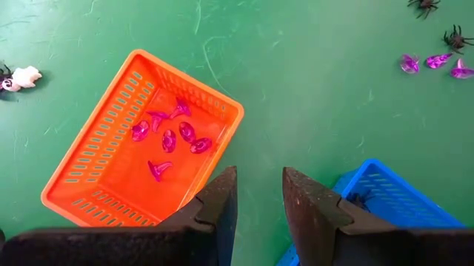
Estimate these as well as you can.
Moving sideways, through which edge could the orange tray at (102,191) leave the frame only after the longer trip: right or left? right
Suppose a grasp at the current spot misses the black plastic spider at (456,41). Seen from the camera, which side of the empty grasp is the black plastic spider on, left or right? right
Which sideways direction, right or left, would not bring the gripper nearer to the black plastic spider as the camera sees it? left
